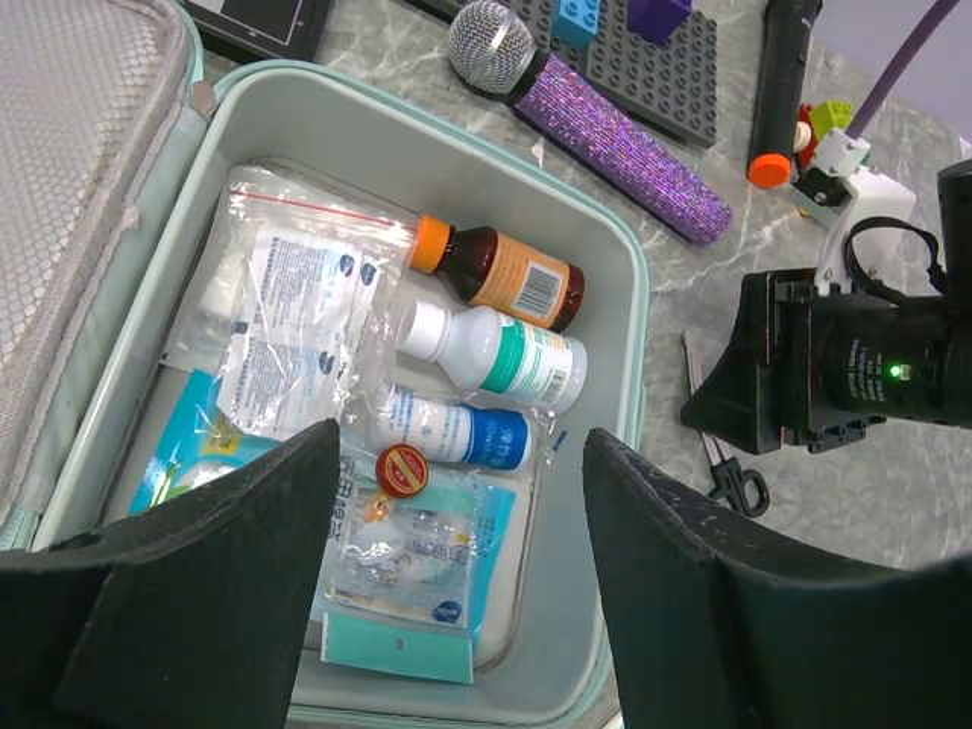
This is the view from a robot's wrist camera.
Would you say the white bottle at <508, 348> is less than 70 mm from the gripper's fingertips? Answer: no
Do you know how far the fingertips are from the blue-and-white bottle at <454, 430> (millimetres)? Reply in plain English. Answer: It measures 151 mm.
The gripper needs to line up with the brown bottle at <494, 274>; what side-to-side move does that take (millimetres)? Reply in plain English. Answer: Probably 9 mm to the right.
If the end effector travels 300 mm straight along where it's pointed, does it stop short of the brown bottle at <494, 274>? Answer: no
